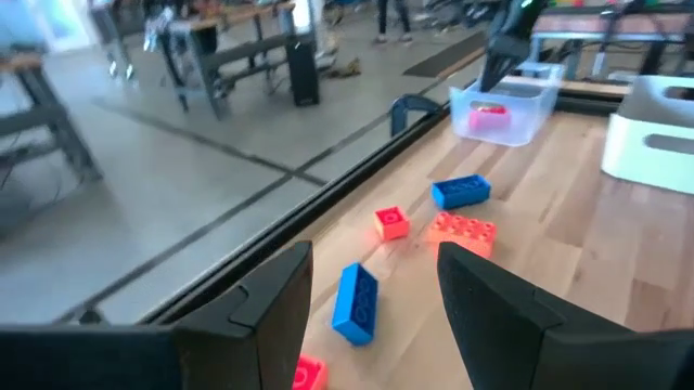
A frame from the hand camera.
In the wrist camera image, which vertical direction is the blue block at (355,301) from the orange block at (462,229)? Reply with down or up. -> down
Imagine someone sliding the orange block at (462,229) over to the blue block at (355,301). Right or left, in the image? -> left
If someone slid the small red block at (392,222) over to the blue block at (355,301), would it travel up or down in the frame? -> down
Which way should the gripper move sideways to get away from the small red block at (392,222), left or right? -> left
